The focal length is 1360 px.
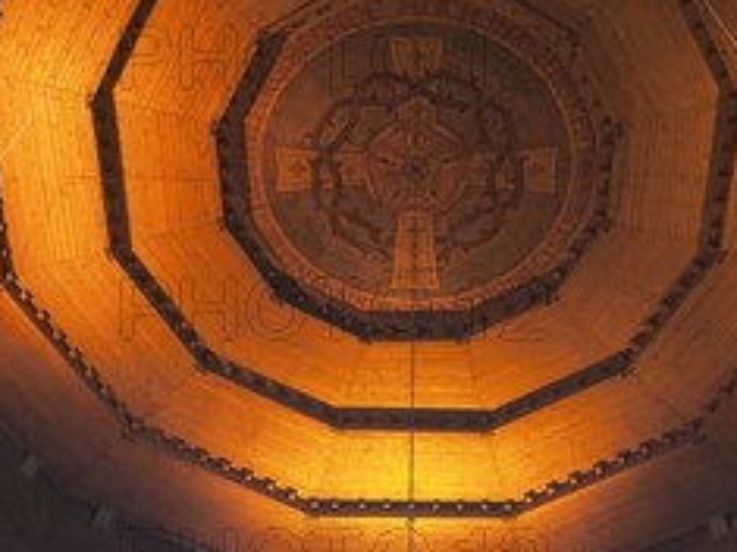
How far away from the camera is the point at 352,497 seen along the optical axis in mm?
17648

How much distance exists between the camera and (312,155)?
17.2 metres

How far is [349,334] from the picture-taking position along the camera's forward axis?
17.4 meters

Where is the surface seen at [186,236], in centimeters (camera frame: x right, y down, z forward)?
(-222, -49, 1675)

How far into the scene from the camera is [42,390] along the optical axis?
16124 mm

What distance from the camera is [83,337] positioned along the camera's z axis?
16.1 metres

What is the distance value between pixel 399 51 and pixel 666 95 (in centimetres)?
337

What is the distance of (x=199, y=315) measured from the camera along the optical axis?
16935mm

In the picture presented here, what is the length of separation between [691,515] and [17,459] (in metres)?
8.15

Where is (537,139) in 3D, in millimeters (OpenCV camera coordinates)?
(2129, -1715, 16932)

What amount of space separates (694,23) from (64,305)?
7.80m

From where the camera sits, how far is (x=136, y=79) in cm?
1530

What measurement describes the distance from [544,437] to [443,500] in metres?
1.55

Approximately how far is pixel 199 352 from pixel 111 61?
149 inches

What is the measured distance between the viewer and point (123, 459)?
1689cm

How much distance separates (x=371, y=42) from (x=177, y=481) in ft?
19.4

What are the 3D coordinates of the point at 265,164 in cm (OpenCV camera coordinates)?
(-129, -140, 1697)

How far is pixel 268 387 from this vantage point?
17065mm
